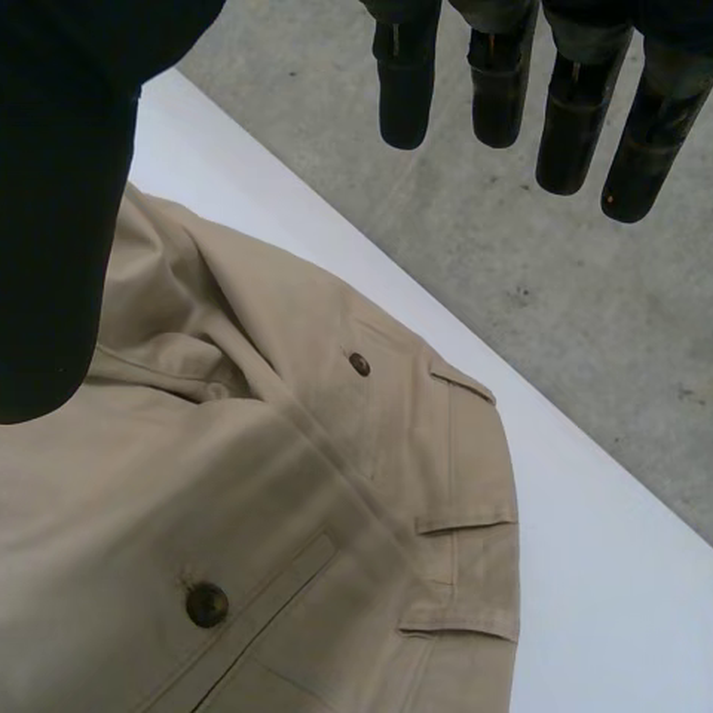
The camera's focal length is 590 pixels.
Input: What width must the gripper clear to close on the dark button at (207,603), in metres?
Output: Best guess: 0.016 metres.
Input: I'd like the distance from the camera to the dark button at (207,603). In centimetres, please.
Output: Maybe 22.0 centimetres.
